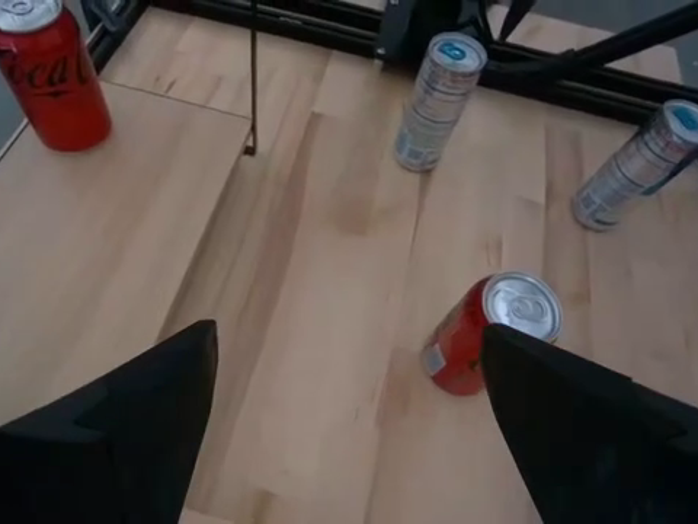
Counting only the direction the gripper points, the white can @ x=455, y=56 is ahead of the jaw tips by 0.357 meters.
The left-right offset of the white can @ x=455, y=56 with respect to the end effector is 0.110 meters right.
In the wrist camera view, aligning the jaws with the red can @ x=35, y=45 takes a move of 0.214 meters left and 0.090 meters up.
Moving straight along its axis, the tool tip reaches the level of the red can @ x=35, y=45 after 0.270 meters.
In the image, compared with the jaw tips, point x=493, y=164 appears higher.
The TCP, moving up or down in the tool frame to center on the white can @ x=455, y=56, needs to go 0.089 meters up.
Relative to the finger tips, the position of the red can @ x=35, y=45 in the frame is higher.
